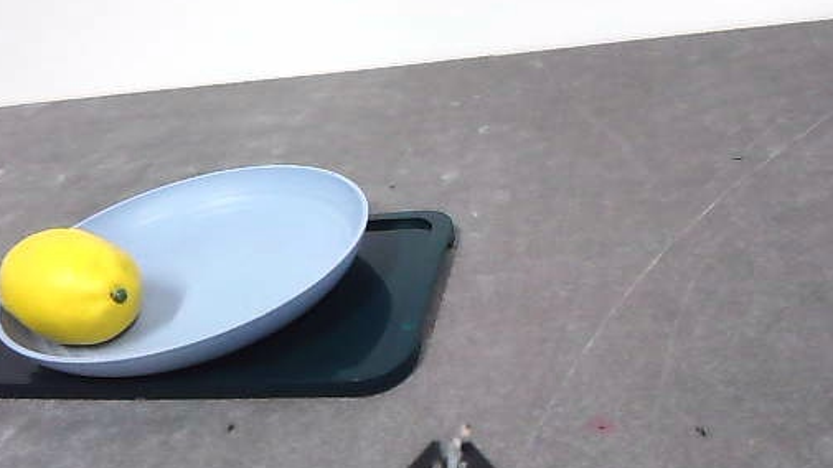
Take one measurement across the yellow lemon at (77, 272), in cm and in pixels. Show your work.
Actual span ≈ 5.5 cm
Opposite edges: (45, 338), (96, 236)
Apparent span = sqrt((96 - 45)^2 + (338 - 236)^2) = 114 px
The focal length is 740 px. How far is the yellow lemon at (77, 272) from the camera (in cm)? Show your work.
Depth = focal length * actual span / apparent span = 740 * 5.5 / 114 = 35.7 cm
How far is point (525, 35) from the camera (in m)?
0.728
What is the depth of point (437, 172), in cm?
52.5
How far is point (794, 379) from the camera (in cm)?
30.3
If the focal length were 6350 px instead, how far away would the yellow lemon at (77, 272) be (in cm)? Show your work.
Depth = focal length * actual span / apparent span = 6350 * 5.5 / 114 = 306.4 cm
